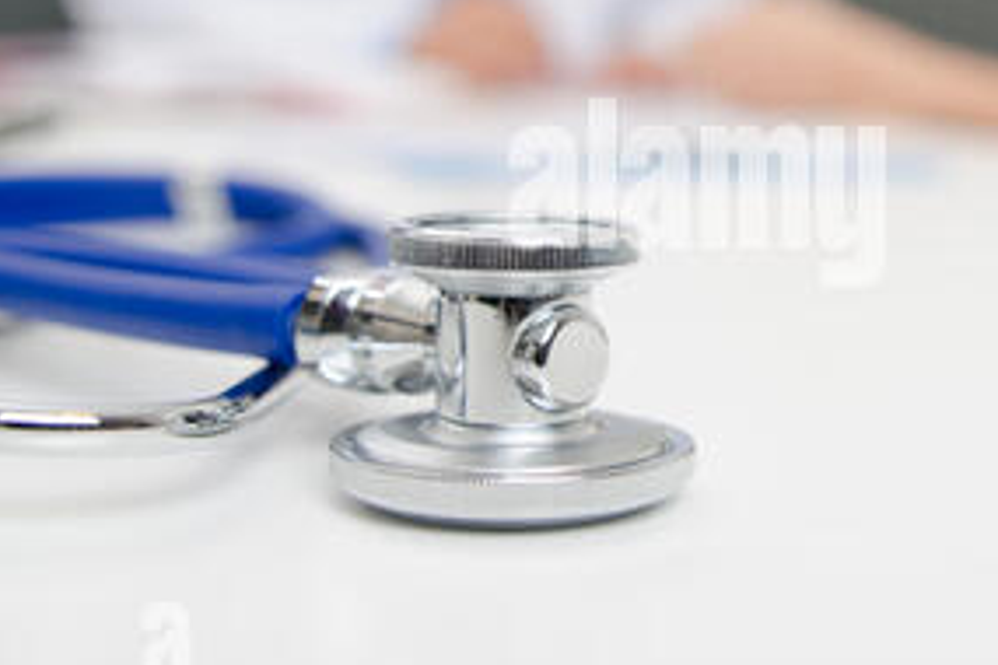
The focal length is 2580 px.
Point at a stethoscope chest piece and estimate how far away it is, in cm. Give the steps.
Position in the image: (509, 383)
Edge pixels: (481, 215), (530, 526)
Size in the image = √((530 − 481)² + (526 − 215)²) = 315 px
Real size ≈ 3.9 cm
Distance from the camera = focal length × real size ÷ size in the image = 2580 × 3.9 ÷ 315 = 31.9 cm
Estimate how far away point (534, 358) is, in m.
0.318
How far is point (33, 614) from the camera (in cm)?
30.3
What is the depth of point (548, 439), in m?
0.320
